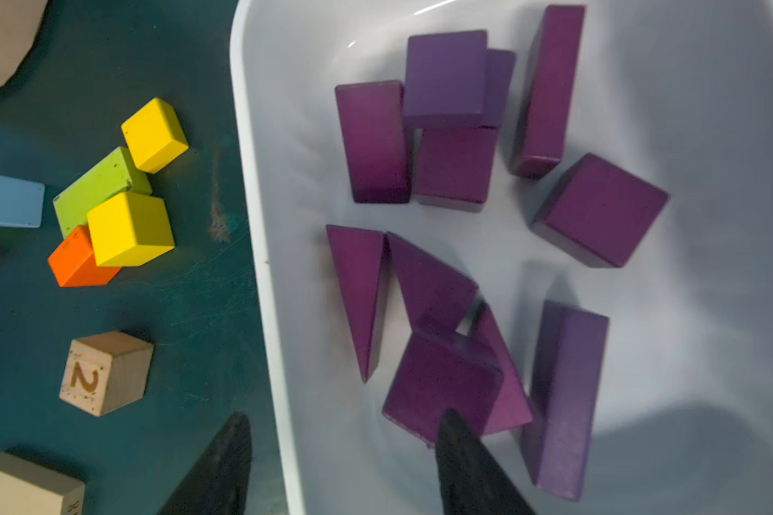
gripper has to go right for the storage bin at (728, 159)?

Yes

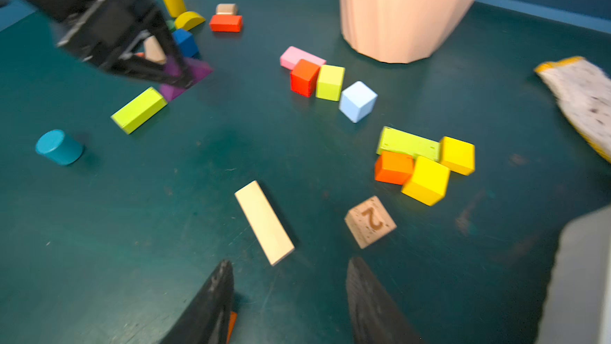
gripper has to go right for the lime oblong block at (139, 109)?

No

